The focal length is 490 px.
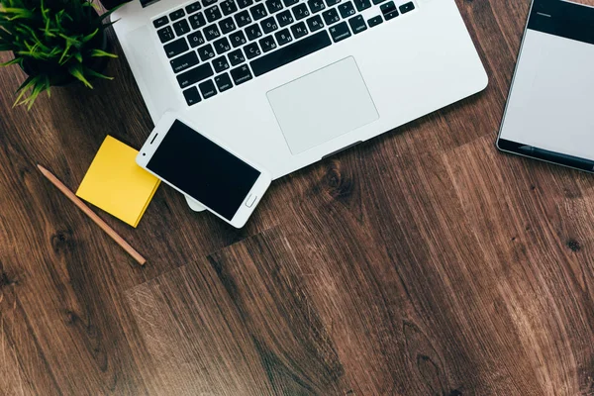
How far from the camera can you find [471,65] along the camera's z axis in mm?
683

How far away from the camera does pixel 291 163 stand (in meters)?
0.68

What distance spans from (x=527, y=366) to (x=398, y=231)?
0.27 meters

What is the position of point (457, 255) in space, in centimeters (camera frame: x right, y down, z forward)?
(23, 8, 71)

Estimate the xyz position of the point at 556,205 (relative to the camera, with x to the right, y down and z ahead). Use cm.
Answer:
(38, 1, 71)

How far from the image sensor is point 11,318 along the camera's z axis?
0.70 metres

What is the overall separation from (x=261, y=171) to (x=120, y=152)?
0.21 meters

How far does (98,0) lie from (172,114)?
198 millimetres

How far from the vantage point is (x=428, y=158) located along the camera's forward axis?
71cm

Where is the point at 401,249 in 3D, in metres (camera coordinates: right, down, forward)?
(0.15, 0.08, 0.71)

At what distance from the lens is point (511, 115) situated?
701mm

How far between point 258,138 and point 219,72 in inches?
4.1

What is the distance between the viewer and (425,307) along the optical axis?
706mm

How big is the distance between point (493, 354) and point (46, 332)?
25.5 inches

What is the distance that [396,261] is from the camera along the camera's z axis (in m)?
0.71

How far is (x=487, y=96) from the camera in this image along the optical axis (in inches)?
27.9

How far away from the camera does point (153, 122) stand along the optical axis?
0.68 meters

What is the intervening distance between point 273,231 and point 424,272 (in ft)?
0.75
